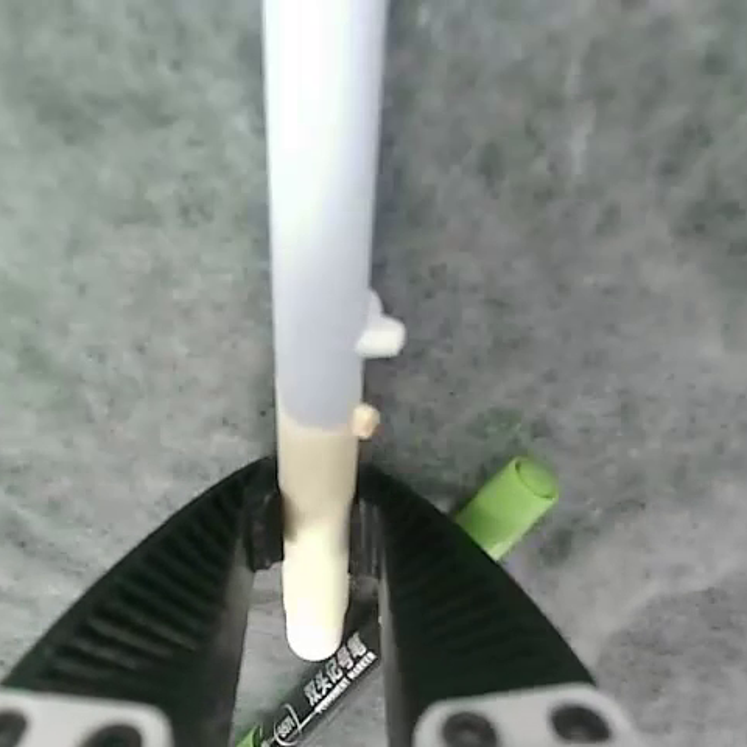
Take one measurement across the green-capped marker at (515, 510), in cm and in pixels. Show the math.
Actual span: about 1.0 cm
Edges: (486, 481), (532, 527)
Span in the image = sqrt((532 - 486)^2 + (527 - 481)^2) = 65 px
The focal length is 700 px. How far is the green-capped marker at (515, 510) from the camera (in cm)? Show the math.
Depth = focal length * actual span / span in the image = 700 * 1.0 / 65 = 10.8 cm
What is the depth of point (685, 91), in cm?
7.3
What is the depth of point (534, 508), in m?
0.107
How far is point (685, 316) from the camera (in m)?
0.090
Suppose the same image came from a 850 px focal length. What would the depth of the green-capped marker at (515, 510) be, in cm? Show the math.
Depth = focal length * actual span / span in the image = 850 * 1.0 / 65 = 13.1 cm
